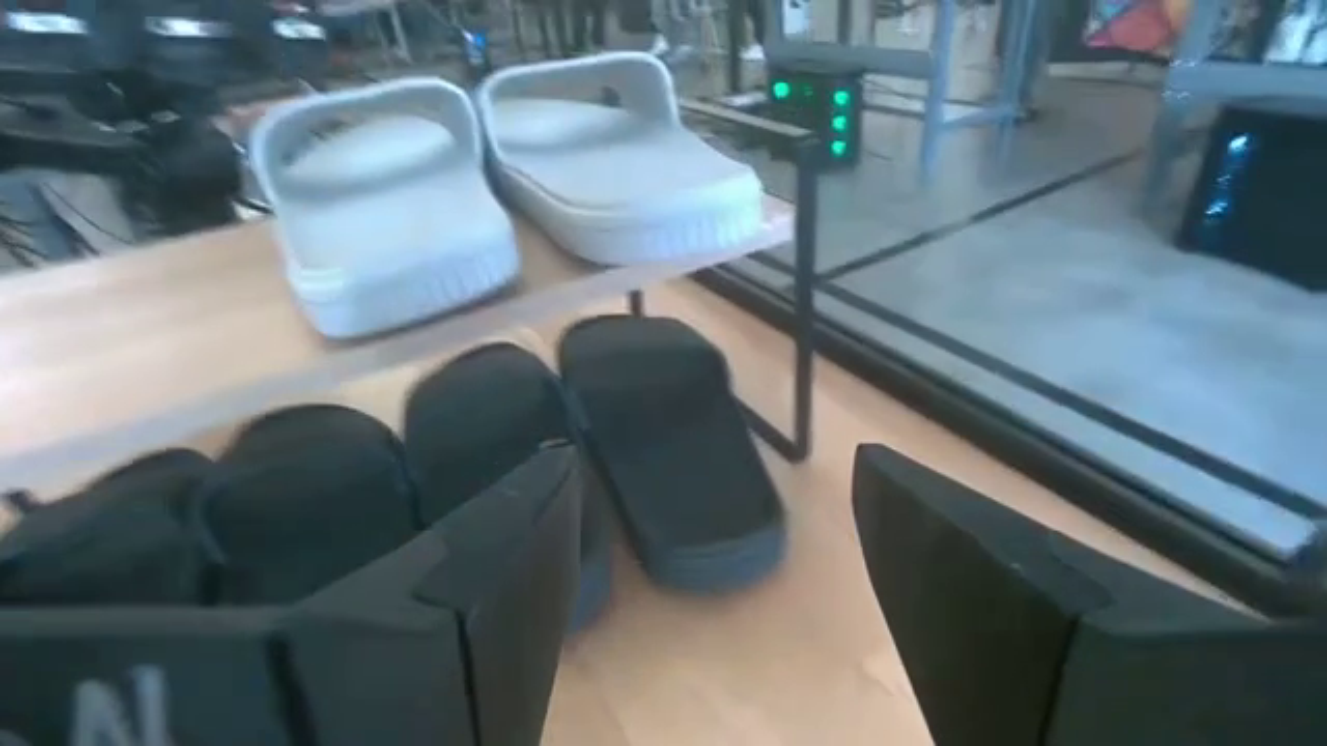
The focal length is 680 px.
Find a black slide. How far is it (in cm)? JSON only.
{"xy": [674, 454], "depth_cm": 34.6}
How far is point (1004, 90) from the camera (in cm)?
335.5
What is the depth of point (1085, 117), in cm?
370.7
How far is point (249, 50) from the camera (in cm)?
47.2
